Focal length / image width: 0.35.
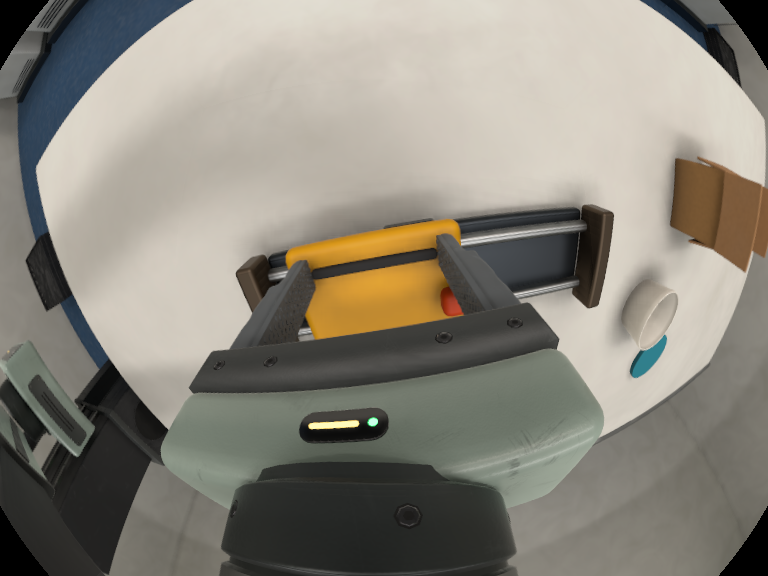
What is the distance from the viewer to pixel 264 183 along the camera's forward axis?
0.20 m

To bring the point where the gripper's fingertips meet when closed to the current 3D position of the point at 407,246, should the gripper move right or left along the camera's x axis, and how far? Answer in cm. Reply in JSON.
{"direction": "right", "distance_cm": 2.3}

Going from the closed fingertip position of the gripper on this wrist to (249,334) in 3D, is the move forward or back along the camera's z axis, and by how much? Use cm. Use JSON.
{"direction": "back", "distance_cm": 7.9}

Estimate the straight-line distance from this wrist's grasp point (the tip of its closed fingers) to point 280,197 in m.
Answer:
0.10

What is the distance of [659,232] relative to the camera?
21.8 cm

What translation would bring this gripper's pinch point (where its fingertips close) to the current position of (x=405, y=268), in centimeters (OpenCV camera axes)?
(2.3, 0.4, 0.3)

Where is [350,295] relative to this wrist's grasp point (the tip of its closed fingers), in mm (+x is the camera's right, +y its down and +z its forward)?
(-17, 24, 12)

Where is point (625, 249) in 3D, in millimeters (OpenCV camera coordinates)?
(299, -48, 231)

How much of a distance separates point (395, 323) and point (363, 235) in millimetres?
74

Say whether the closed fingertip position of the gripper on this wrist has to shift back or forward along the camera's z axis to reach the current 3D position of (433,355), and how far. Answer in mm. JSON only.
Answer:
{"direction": "back", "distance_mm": 121}

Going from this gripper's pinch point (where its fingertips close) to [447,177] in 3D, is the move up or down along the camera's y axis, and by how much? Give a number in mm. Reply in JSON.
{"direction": "up", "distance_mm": 73}

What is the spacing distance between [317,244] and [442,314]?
11.0 centimetres

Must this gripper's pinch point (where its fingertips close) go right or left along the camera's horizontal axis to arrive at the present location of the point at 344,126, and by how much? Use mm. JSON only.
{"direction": "left", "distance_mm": 24}

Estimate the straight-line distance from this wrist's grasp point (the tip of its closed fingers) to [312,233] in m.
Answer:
0.07

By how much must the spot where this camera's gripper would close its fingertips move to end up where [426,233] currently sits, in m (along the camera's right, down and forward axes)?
(0.036, -0.019, -0.008)

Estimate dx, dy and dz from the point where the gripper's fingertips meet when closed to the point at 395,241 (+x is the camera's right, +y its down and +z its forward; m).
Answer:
(0.015, -0.014, -0.007)

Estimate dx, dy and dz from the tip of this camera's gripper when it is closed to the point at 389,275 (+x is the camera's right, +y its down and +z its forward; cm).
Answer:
(1.1, 0.9, 0.5)

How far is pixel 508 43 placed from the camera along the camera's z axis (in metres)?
0.14

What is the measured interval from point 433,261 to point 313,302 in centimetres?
9.5

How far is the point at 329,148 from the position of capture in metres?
0.19
